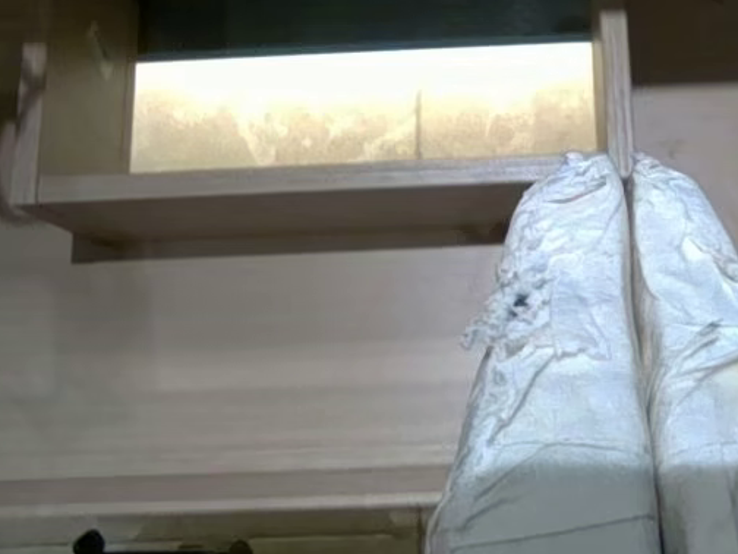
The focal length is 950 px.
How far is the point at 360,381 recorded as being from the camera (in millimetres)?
697

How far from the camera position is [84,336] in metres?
0.74

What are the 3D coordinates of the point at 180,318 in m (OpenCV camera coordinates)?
(-0.132, 0.030, 0.731)

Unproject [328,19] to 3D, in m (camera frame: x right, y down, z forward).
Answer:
(-0.030, -0.212, 0.794)

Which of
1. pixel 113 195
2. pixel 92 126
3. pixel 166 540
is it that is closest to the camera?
pixel 113 195

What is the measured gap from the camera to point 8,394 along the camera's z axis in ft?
2.45

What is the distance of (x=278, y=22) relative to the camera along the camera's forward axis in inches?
31.65

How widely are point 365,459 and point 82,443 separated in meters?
0.25

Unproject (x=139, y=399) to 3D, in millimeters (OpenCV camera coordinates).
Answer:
(-159, 87, 726)

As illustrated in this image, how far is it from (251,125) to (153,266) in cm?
13.6

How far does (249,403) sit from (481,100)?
0.29 m

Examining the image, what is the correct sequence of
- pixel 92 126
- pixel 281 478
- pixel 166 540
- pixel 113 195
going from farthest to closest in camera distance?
pixel 166 540
pixel 92 126
pixel 113 195
pixel 281 478

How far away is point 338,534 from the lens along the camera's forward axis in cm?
92.6

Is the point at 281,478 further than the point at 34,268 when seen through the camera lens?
No

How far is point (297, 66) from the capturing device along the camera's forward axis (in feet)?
2.60

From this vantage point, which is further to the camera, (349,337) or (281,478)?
(349,337)

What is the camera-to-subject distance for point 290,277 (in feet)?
2.37

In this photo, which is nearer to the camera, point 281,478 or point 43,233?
point 281,478

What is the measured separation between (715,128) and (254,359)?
381mm

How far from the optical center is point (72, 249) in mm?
756

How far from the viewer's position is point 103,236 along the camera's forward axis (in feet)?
2.40

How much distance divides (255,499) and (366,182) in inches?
7.98

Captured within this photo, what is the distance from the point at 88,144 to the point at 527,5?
35.0 centimetres
